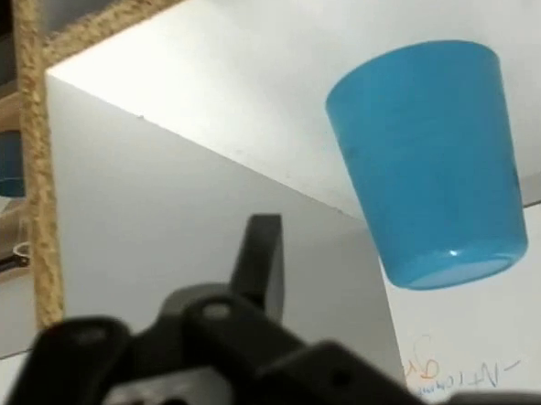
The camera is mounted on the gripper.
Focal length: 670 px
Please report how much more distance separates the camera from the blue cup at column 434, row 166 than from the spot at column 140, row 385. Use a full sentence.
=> The offset in depth of the blue cup at column 434, row 166 relative to the spot at column 140, row 385 is 168 millimetres.
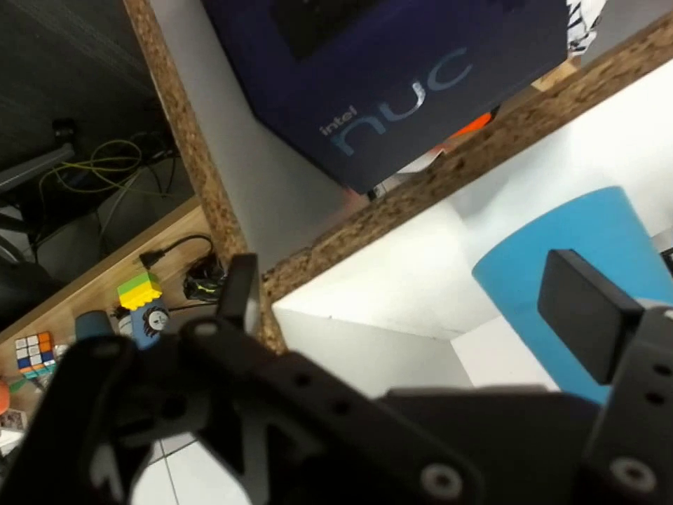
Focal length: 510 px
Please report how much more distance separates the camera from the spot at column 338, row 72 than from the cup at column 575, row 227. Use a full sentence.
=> The offset in depth of the spot at column 338, row 72 relative to the cup at column 575, row 227 is 48 millimetres.
